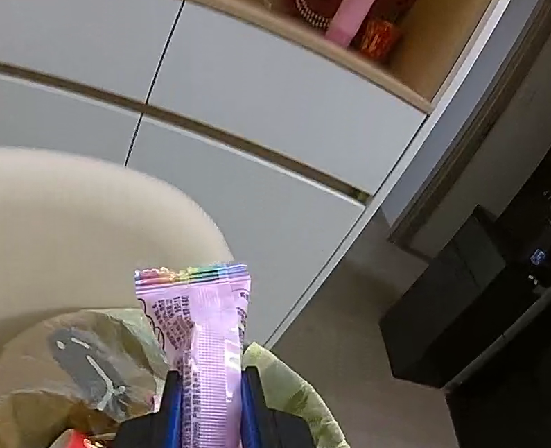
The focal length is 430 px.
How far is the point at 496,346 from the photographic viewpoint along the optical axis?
1.596 m

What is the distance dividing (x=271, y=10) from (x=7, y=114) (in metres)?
0.500

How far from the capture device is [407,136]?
2.242 feet

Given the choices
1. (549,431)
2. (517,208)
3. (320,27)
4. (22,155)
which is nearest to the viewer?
(22,155)

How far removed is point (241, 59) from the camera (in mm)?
597

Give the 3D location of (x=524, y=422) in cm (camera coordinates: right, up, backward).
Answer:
(99.9, -70.7, -131.2)

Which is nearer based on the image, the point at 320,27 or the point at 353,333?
the point at 320,27

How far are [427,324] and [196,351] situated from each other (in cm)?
164.0

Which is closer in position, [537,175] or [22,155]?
[22,155]

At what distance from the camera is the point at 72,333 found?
0.225m

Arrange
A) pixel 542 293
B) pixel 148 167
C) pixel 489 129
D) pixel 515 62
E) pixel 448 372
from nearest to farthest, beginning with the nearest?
pixel 148 167, pixel 542 293, pixel 448 372, pixel 515 62, pixel 489 129

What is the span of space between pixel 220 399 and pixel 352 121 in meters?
0.617

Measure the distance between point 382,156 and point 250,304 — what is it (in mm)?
407

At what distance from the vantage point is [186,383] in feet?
0.345

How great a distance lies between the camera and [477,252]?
4.772 ft

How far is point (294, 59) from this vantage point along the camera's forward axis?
60.2 centimetres

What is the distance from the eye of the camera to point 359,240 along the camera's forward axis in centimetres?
242.5

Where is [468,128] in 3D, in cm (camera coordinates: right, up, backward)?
(113.0, 57.4, -225.8)

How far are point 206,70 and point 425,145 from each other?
2055 mm

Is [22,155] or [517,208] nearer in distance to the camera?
[22,155]

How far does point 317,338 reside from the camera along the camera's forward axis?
5.177ft

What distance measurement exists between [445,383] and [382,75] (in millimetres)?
1516

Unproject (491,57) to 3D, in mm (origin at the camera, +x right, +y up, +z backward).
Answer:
(1220, 944, -2024)
